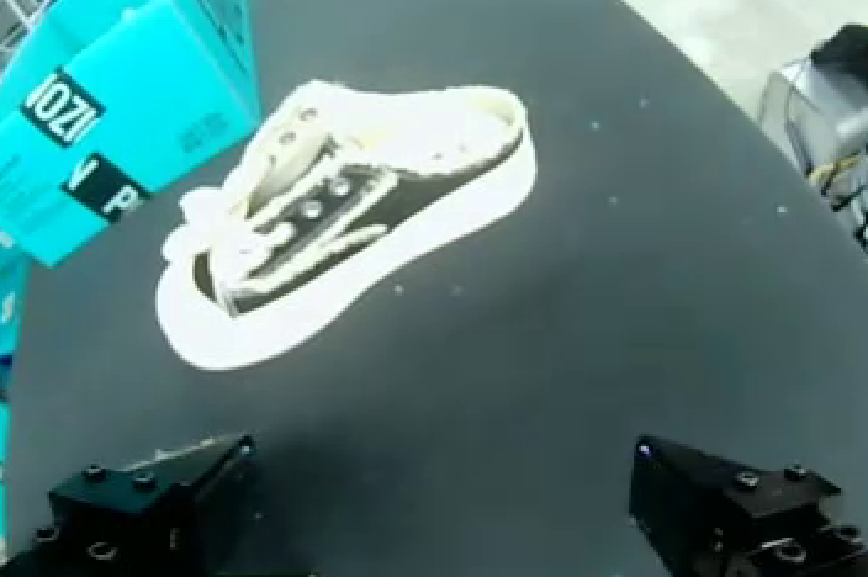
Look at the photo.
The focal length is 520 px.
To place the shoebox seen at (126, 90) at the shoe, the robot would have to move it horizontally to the right in the image.
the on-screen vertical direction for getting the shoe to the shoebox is up
